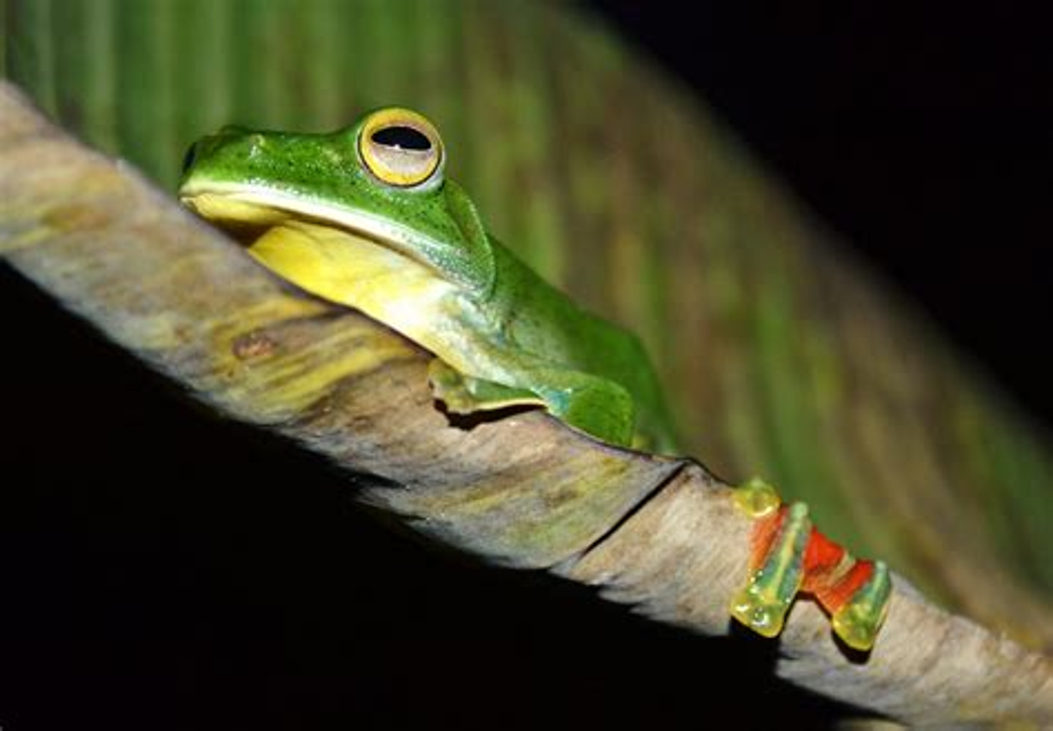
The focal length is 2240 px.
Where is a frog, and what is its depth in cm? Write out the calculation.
Location: (460, 301)
Edge pixels: (227, 127), (880, 614)
Size in the image = sqrt((880 - 227)^2 + (614 - 127)^2) = 815 px
Real size ≈ 8.3 cm
Depth = focal length * real size / size in the image = 2240 * 8.3 / 815 = 22.8 cm
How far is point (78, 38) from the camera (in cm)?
24.1
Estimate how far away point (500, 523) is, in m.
0.169
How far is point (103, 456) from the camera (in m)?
0.212
